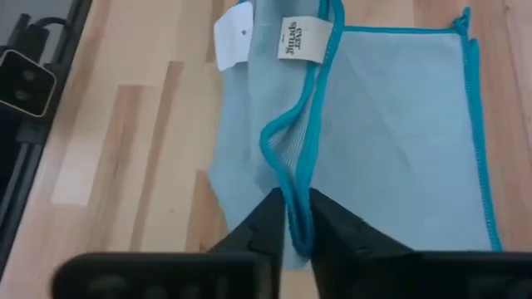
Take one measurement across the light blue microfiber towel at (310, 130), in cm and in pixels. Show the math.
True span ~ 21.1 cm
Opposite edges: (218, 138), (481, 116)
Span in pixels = sqrt((481 - 218)**2 + (138 - 116)**2) = 264 px
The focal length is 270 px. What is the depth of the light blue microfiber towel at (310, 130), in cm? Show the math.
Distance from the camera = focal length * true span / span in pixels = 270 * 21.1 / 264 = 21.6 cm
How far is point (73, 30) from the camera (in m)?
0.269
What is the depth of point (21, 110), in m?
0.213
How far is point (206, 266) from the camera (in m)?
0.035
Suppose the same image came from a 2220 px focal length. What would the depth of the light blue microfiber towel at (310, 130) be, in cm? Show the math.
Distance from the camera = focal length * true span / span in pixels = 2220 * 21.1 / 264 = 177.4 cm
